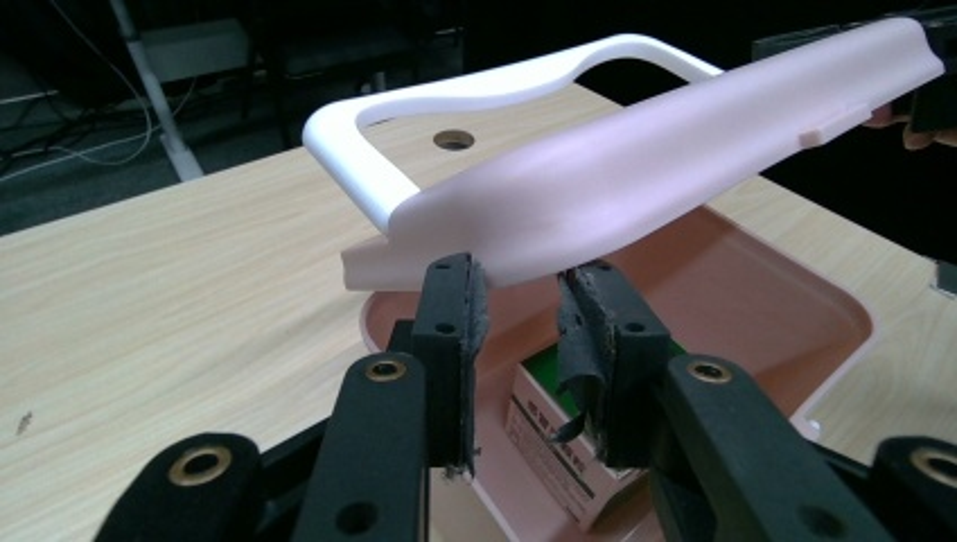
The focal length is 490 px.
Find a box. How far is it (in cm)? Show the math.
Pixel: (585, 484)
Endpoints: (518, 371), (611, 507)
Span in pixels = sqrt((611 - 518)^2 + (507 - 371)^2) = 165 px
True span ≈ 8.2 cm
Distance = focal length * true span / span in pixels = 490 * 8.2 / 165 = 24.4 cm
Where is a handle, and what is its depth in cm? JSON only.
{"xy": [536, 80], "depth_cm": 25.2}
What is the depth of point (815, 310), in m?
0.27
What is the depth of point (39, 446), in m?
0.30
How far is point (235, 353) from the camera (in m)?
0.35
